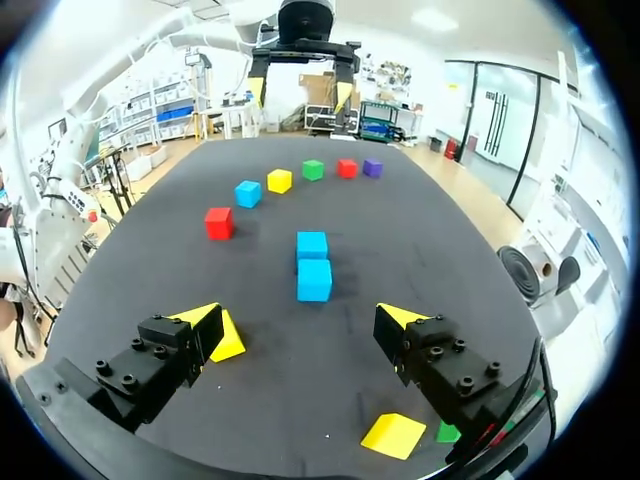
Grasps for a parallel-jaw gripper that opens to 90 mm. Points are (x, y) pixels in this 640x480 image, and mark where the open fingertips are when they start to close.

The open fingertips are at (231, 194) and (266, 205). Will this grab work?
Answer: Yes

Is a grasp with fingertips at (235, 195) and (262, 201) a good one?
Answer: Yes

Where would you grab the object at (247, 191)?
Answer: [[232, 194], [268, 203]]

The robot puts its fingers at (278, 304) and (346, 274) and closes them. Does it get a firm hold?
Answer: Yes

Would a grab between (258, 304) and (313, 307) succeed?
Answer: No

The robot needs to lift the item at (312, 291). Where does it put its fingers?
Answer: [[287, 285], [338, 286]]

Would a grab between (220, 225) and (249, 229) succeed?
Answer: No

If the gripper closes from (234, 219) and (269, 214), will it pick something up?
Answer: No

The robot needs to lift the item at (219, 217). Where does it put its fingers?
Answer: [[203, 228], [239, 228]]

